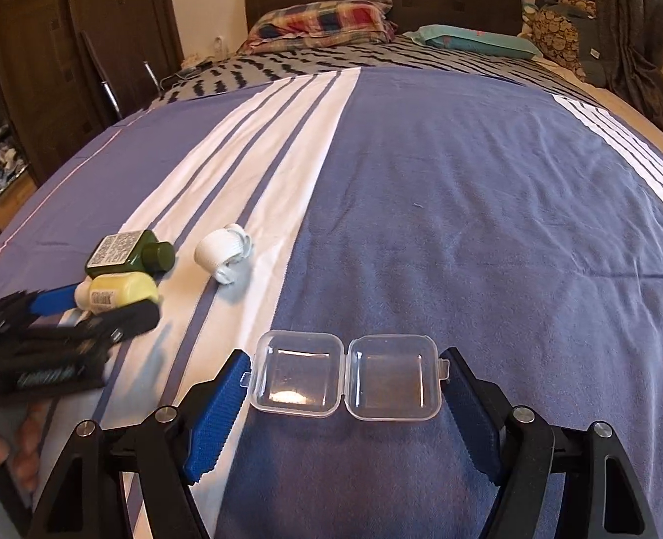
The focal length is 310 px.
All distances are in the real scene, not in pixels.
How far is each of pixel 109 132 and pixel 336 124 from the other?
26.99 inches

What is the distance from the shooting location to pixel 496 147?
0.889 feet

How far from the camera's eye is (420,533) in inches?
2.98

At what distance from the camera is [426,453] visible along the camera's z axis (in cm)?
9.9

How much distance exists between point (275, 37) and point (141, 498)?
1465 millimetres

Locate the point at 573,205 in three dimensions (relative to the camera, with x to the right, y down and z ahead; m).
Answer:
(0.214, -0.059, 0.203)

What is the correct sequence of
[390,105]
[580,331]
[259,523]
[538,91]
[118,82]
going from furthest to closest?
[118,82], [538,91], [390,105], [580,331], [259,523]

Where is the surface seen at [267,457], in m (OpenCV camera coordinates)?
(-0.027, 0.076, 0.106)

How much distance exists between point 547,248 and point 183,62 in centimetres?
215.9

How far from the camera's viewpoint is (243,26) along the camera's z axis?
4.228 ft

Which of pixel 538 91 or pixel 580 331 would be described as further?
pixel 538 91

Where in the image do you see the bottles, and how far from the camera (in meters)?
(129, 253), 0.179 meters

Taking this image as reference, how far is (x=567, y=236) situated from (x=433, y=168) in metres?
0.125

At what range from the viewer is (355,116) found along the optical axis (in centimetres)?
34.5

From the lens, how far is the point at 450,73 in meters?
0.521

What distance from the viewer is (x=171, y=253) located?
194mm

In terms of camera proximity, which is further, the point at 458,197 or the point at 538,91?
the point at 538,91

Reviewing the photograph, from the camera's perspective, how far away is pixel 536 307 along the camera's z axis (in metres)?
0.136
